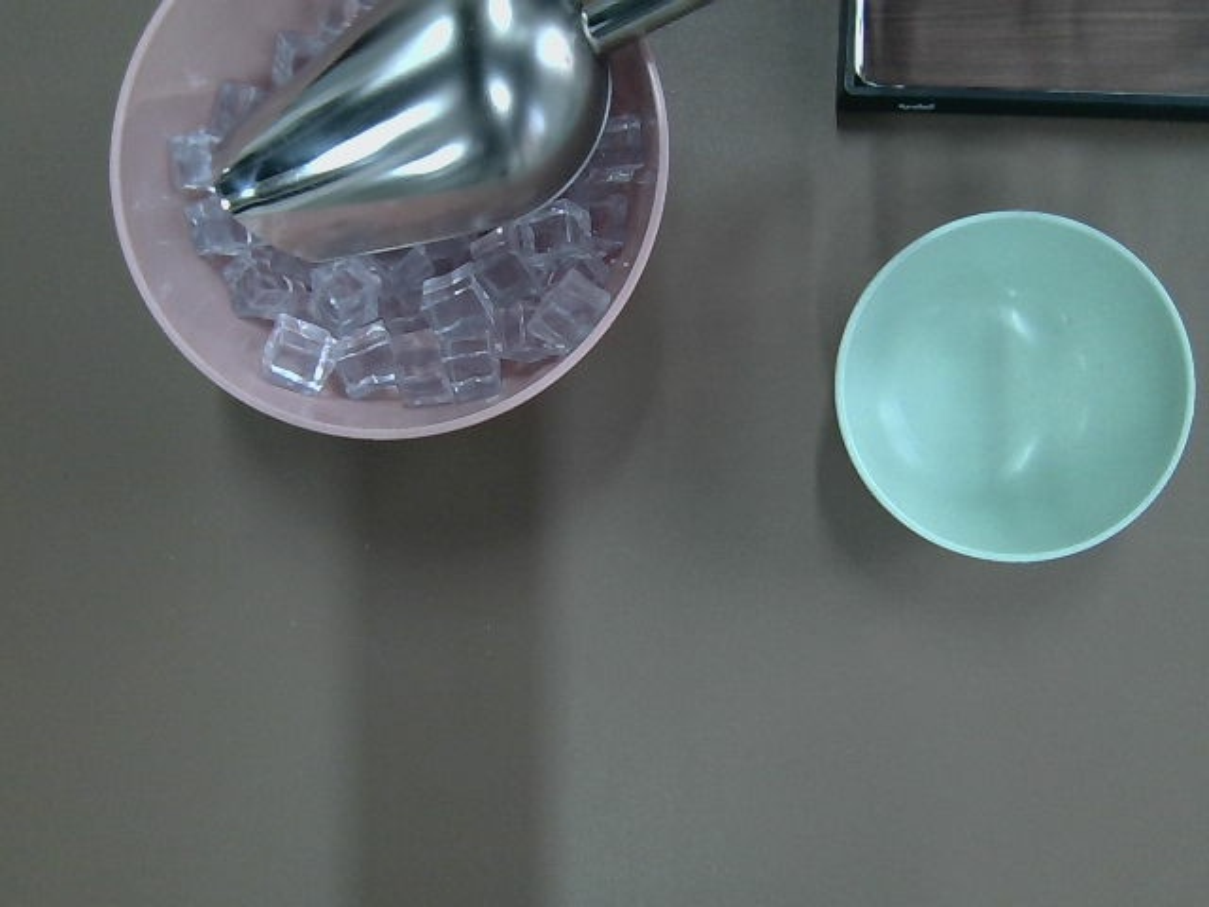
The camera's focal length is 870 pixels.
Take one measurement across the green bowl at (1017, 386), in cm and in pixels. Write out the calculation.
True span ~ 13.6 cm
Edges: (1014, 212), (1014, 560)
Apparent span = 560 - 212 = 348 px
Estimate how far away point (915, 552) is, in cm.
39.3
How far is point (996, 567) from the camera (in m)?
0.391
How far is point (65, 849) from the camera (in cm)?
40.5
